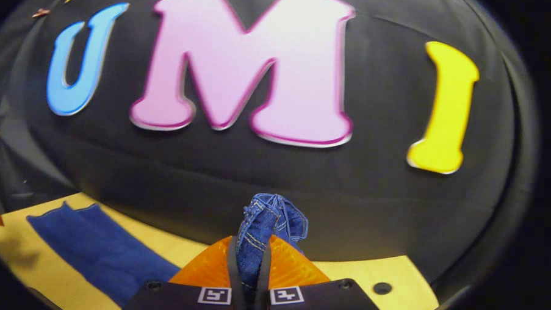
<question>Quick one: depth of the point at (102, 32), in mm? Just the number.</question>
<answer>255</answer>
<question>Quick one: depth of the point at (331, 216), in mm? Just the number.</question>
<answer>359</answer>
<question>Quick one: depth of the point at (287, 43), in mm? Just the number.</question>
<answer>264</answer>
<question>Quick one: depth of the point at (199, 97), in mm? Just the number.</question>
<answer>301</answer>
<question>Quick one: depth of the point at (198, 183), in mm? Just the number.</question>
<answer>355</answer>
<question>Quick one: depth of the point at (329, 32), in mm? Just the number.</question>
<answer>254</answer>
